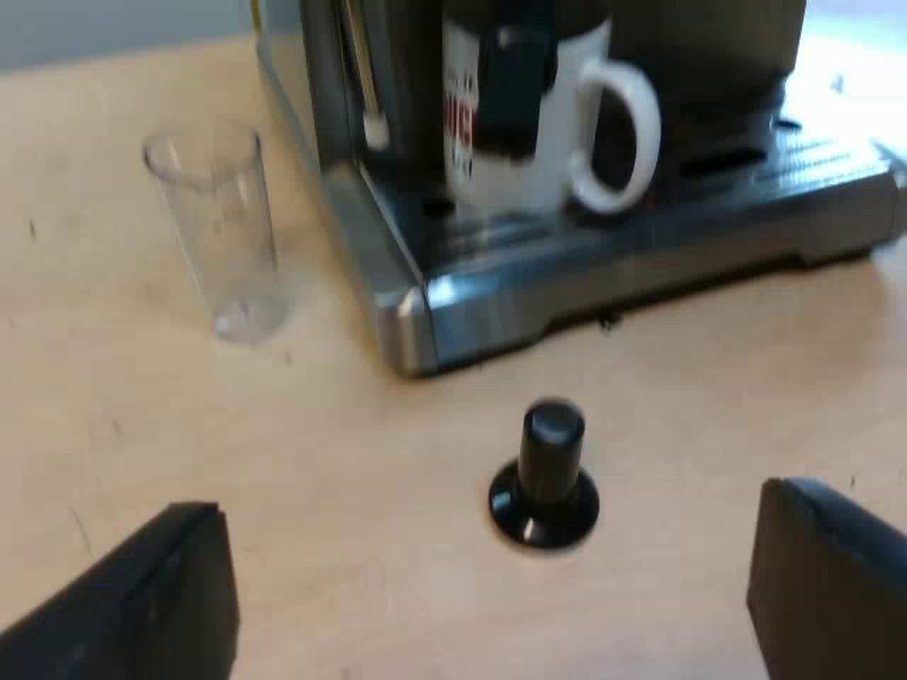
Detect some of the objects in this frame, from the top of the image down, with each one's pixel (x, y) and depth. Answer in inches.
white mug: [559, 170], 17.0 in
silver espresso machine: [753, 174], 18.7 in
clear plastic cup: [211, 176], 16.2 in
black coffee tamper: [543, 499], 14.3 in

